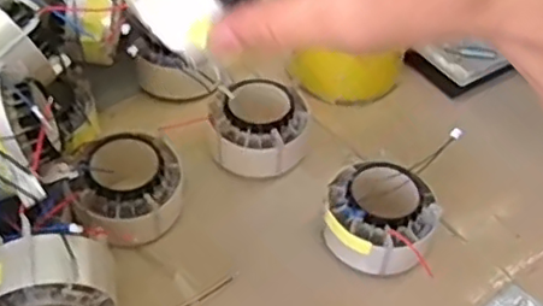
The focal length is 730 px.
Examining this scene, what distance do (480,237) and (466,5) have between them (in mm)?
223

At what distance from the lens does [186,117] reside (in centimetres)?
50.4

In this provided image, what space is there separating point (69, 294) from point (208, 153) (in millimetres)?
159

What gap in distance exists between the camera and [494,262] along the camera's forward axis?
44.6cm

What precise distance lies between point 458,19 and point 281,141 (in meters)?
0.20

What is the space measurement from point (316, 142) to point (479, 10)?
0.24 meters

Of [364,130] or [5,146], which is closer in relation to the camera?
[5,146]

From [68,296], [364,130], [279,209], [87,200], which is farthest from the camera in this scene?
[364,130]

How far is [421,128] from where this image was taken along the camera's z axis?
1.725 ft

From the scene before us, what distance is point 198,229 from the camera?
0.45m

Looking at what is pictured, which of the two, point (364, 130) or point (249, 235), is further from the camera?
point (364, 130)

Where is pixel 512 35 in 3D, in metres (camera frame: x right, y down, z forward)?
(0.096, -0.047, 0.285)

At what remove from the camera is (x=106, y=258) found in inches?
14.94

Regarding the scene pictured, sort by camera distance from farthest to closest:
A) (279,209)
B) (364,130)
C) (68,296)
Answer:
(364,130) → (279,209) → (68,296)

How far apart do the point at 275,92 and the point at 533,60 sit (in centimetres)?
21.6

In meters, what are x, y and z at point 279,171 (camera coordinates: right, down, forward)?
(0.006, 0.012, 0.474)

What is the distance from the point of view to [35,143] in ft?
1.22

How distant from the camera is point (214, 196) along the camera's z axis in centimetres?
46.6

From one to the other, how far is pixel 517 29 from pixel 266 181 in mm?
228

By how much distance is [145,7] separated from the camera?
1.017 feet

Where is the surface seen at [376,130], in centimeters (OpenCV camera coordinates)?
(7.6, -1.6, 52.0)

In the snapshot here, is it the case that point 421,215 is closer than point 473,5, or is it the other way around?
point 473,5

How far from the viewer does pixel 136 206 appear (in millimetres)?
426
